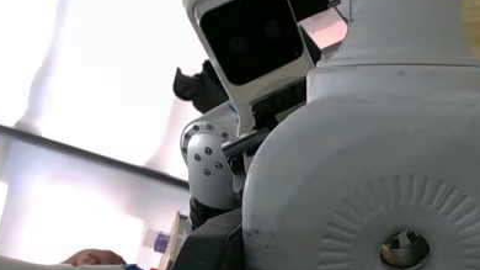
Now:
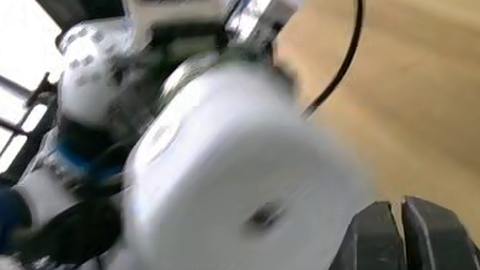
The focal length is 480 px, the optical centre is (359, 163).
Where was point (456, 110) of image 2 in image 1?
out of view
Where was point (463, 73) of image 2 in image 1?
out of view
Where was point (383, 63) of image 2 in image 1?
out of view
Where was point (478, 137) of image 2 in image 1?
out of view
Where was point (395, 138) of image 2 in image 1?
out of view
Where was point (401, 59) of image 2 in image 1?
out of view
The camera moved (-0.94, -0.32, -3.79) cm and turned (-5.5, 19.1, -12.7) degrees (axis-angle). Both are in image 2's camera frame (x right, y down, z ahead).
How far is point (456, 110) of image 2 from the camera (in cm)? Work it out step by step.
In image 1: out of view, so can't triangulate
Depth ≈ 43.9 cm
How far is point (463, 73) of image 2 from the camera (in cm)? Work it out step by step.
In image 1: out of view, so can't triangulate
Depth ≈ 45.3 cm
